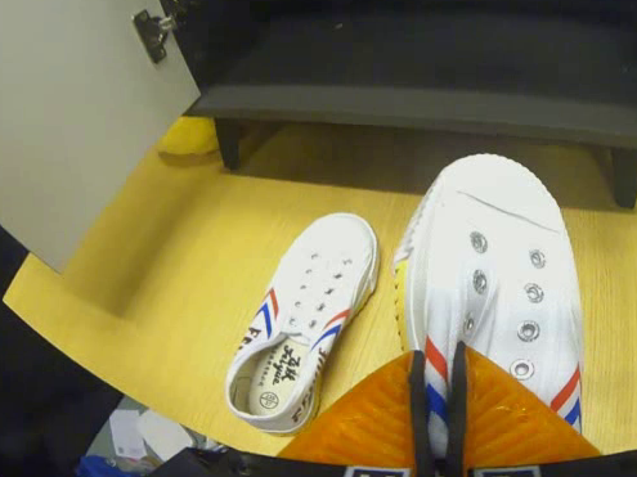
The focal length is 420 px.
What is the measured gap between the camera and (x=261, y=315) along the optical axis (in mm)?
320

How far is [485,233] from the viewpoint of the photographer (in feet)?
0.489

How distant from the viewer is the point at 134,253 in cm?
45.1

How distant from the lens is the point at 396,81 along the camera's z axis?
1.081 ft

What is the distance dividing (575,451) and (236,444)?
295 millimetres

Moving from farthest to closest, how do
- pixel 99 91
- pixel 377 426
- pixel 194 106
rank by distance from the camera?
1. pixel 194 106
2. pixel 99 91
3. pixel 377 426

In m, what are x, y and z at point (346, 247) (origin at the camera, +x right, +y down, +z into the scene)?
(0.024, 0.009, 0.356)

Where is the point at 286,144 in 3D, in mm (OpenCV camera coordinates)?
(-43, -129, 498)

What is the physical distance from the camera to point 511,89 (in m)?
0.290

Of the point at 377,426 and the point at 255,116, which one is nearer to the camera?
the point at 377,426

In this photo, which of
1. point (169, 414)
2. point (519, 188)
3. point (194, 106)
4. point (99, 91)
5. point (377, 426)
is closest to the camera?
point (377, 426)

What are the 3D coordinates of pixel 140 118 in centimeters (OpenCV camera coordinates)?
(-16.7, -11.1, 33.3)

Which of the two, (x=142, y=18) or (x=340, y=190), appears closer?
(x=142, y=18)

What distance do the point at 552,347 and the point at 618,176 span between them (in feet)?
0.918

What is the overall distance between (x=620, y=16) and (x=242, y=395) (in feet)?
1.927

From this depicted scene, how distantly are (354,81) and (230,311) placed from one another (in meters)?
0.263

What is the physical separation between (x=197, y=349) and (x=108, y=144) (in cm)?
21.3

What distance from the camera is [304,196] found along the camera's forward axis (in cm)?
43.8

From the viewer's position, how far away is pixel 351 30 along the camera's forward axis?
409 mm

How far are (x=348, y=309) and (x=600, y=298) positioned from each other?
0.210 meters

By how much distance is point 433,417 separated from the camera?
0.357 ft

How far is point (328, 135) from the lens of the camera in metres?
0.488

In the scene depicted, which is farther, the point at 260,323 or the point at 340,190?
the point at 340,190
